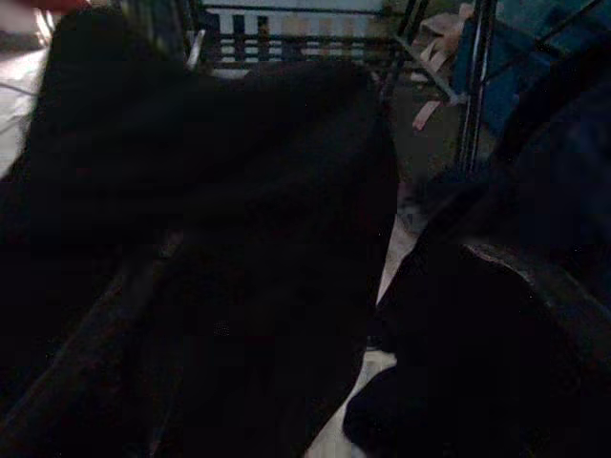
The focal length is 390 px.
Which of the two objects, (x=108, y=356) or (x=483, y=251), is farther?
(x=483, y=251)

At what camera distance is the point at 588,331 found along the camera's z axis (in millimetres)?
60

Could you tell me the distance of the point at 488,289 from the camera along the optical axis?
83 mm

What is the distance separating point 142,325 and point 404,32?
110.0 centimetres

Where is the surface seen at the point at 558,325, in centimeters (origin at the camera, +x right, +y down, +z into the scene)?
(4.1, 1.6, 6.4)

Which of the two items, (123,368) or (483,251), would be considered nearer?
(123,368)

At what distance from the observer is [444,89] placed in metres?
0.774

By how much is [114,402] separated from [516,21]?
2.978ft

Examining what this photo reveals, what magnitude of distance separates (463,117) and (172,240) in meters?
0.798

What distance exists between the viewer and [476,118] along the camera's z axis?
2.467ft

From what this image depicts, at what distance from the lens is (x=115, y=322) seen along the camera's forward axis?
61 millimetres

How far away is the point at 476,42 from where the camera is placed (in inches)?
27.81

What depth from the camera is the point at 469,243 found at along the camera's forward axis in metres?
0.087

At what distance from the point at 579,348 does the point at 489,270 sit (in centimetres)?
2.4

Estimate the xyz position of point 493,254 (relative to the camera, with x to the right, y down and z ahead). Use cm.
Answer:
(3.8, 0.6, 8.0)

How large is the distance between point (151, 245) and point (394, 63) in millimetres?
1044

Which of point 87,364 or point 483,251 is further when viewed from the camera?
point 483,251

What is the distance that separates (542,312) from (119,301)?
7.2 cm

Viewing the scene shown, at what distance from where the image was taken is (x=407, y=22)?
980mm

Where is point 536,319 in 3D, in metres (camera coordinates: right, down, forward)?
(0.040, 0.016, 0.069)

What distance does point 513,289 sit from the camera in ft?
0.247
